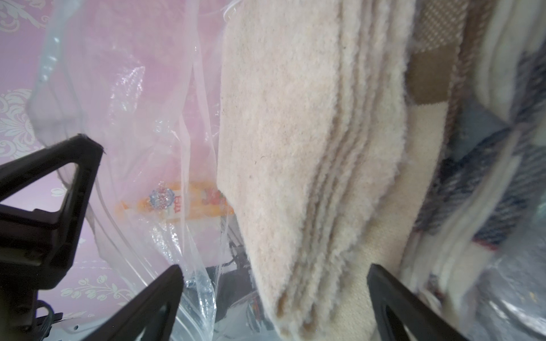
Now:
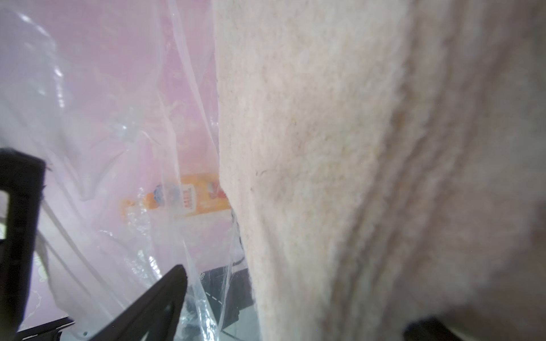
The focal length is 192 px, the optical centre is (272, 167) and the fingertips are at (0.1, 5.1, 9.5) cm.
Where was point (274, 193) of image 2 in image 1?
[269, 171]
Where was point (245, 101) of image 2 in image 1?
[248, 114]
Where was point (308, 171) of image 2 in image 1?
[291, 152]
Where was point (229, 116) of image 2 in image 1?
[232, 126]
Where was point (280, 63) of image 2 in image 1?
[276, 89]
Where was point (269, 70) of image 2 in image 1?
[268, 93]
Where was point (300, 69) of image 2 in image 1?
[287, 94]
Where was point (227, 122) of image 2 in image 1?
[229, 130]
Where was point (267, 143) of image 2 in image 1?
[264, 140]
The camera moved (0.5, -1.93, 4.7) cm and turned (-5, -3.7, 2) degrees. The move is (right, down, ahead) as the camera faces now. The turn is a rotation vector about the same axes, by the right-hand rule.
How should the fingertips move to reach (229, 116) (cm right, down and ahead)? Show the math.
In image 1: (232, 126)
Lens distortion: small
Corrected for the turn = (232, 126) rotated by (5, 3.7, -2) degrees = (242, 110)
Parallax in x = 242 − 229 = 13 px
Pixels from centre = 242 − 272 = -30 px
Depth = (focal length × move right − pixels from centre × move ahead) ÷ parallax = (192 × 0.5 − (-30) × 4.7) ÷ 13 = (96 − (-141)) ÷ 13 = 237 ÷ 13 = 18.2 cm
Right of the camera ≈ -4.1 cm
Down from the camera ≈ -4.5 cm
From the fingertips = (right, down, depth) − fingertips = (-4.1, -4.5, 18.2) − (0.1, 5.1, 9.5) = (-4.2, -9.6, 8.7) cm
Is that point where the fingertips would close? no
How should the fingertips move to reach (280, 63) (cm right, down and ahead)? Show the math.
In image 1: (276, 89)
Lens distortion: small
Corrected for the turn = (276, 89) rotated by (5, 3.7, -2) degrees = (286, 68)
Parallax in x = 286 − 280 = 6 px, too small to triangulate
Estimated depth ≈ 8.9 cm
Right of the camera ≈ 0.4 cm
Down from the camera ≈ -4.5 cm
From the fingertips = (right, down, depth) − fingertips = (0.4, -4.5, 8.9) − (0.1, 5.1, 9.5) = (0.3, -9.6, -0.6) cm
Is that point where the fingertips would close? no
